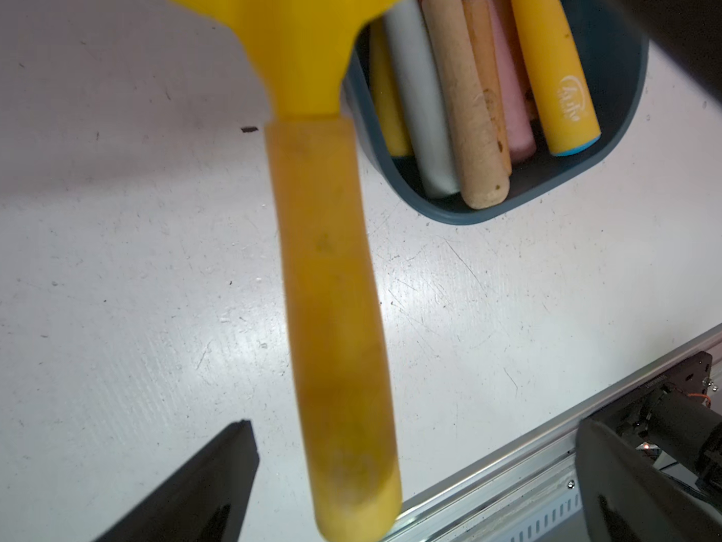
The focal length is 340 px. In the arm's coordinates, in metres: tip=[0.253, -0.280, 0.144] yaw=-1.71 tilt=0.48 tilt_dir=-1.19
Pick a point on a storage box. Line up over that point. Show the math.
Storage box: at (610, 69)
Going straight down, the gripper lands at: (324, 287)
Gap right in the picture ≈ 0.159 m
Gap up in the picture ≈ 0.118 m
Picture right, in the arm's axes = (cos(yaw), sin(yaw)) = (cos(-1.71), sin(-1.71)) = (-0.139, -0.990)
Picture up, in the arm's axes = (-sin(yaw), cos(yaw)) = (0.990, -0.139)
Move = gap right × picture right + gap up × picture up = 0.159 × (-0.139, -0.990) + 0.118 × (0.990, -0.139) = (0.095, -0.174) m
Goal = tip + move = (0.253, -0.280) + (0.095, -0.174) = (0.348, -0.454) m
Length of the move = √(0.095² + (-0.174)²) = 0.198 m
Lined up already (within 0.02 m)? 0.198 ≥ 0.02, so no
